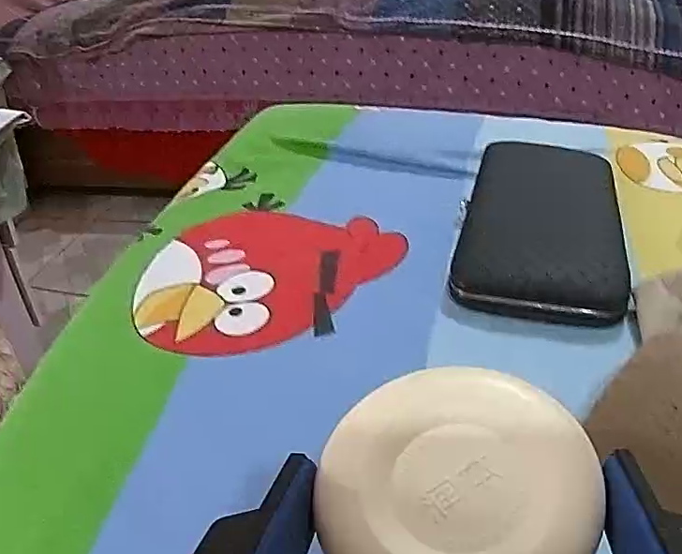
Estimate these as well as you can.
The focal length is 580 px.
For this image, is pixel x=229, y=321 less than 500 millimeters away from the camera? yes
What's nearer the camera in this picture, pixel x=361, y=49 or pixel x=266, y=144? pixel x=266, y=144
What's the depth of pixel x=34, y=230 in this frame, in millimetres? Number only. 1455
